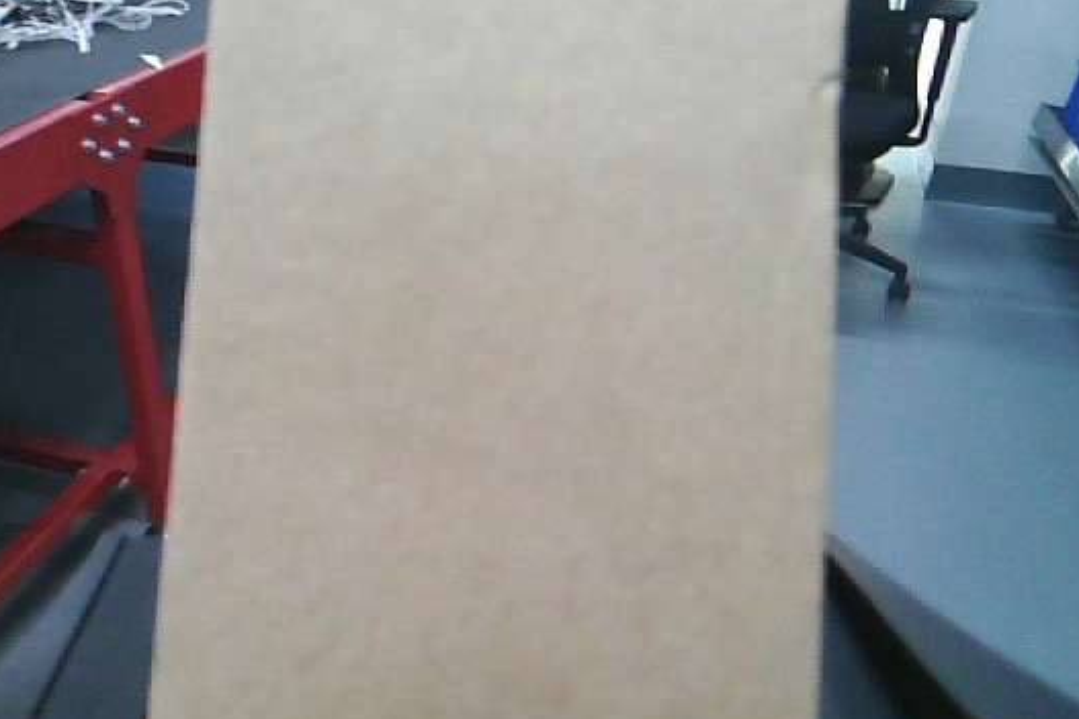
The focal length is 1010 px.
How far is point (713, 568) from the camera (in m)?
0.078
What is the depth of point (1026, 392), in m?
1.969
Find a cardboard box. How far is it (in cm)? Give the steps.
Position in the image: (498, 357)
Endpoints: (182, 341), (830, 368)
Apparent size = sqrt((830 - 182)**2 + (368 - 341)**2) = 649 px
True size ~ 5.0 cm
Depth = focal length * true size / apparent size = 1010 * 5.0 / 649 = 7.8 cm
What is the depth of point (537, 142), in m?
0.077
